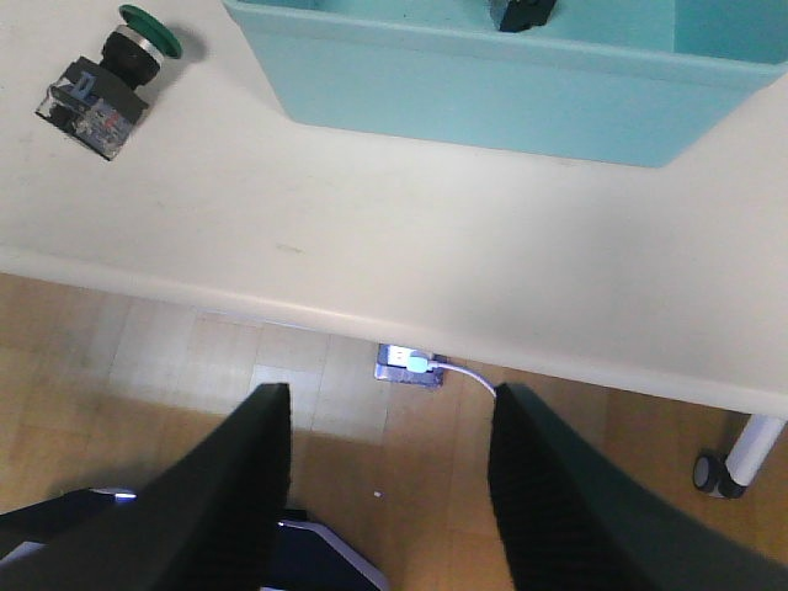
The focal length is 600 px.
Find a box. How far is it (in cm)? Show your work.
Position in the image: (622, 80)
Edge pixels: (271, 83), (770, 83)
Size in pixels = 770 − 271 = 499 px
Real size ≈ 23.7 cm
Distance = focal length × real size / size in pixels = 600 × 23.7 / 499 = 28.5 cm
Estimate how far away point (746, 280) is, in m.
0.34
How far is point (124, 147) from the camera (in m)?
0.36
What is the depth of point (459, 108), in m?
0.32
